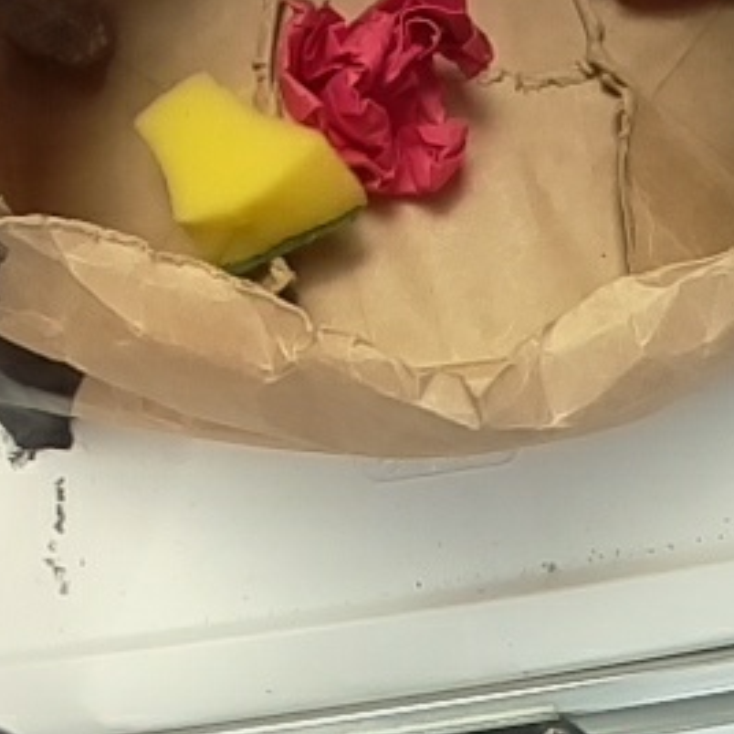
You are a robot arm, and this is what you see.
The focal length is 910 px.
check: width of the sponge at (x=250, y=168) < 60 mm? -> yes
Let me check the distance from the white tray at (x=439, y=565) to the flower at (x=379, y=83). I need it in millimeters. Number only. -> 142
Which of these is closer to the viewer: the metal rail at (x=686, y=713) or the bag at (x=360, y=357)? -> bag
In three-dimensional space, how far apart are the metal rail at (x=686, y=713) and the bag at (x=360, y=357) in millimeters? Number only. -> 185
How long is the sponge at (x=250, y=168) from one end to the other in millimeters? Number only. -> 59
